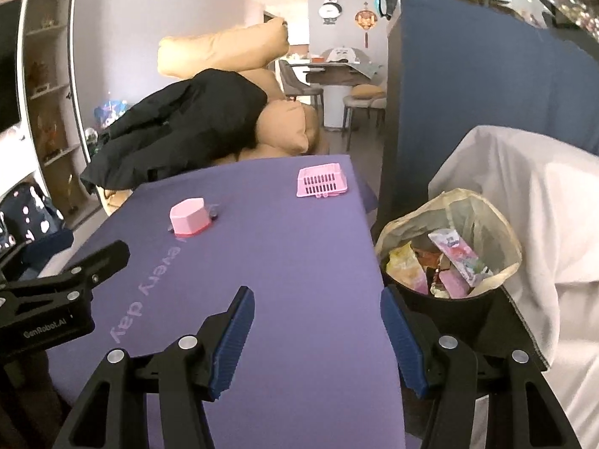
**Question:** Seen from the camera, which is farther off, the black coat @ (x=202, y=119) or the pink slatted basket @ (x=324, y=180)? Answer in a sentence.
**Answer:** Between the pink slatted basket @ (x=324, y=180) and the black coat @ (x=202, y=119), the one that lies farther from the camera is the black coat.

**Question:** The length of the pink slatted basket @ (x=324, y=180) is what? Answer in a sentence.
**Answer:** Physically, the pink slatted basket @ (x=324, y=180) is about 7.7 centimetres in length.

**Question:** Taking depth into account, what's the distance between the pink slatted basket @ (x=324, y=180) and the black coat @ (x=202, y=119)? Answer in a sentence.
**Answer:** The vector from the pink slatted basket @ (x=324, y=180) to the black coat @ (x=202, y=119) has a length of 52.9 centimetres.

